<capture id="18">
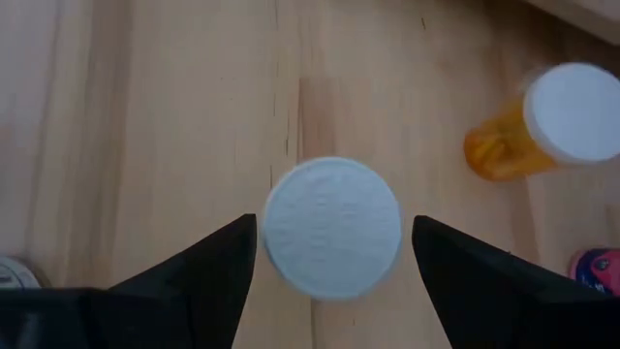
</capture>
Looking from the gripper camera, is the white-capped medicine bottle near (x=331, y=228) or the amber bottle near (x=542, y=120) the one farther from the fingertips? The amber bottle
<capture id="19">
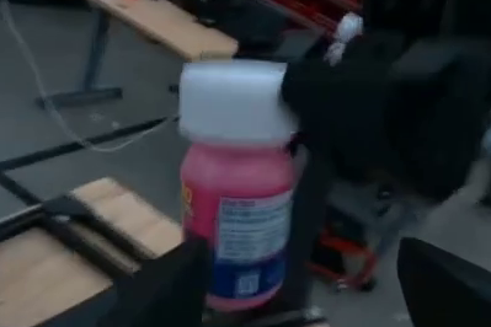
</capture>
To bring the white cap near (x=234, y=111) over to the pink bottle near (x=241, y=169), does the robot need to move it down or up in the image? Down
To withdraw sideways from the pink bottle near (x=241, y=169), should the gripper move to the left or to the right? Right
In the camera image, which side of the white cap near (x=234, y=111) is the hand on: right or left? Right
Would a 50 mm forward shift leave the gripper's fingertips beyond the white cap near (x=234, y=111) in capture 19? Yes
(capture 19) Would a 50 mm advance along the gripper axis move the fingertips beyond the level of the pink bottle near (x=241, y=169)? Yes
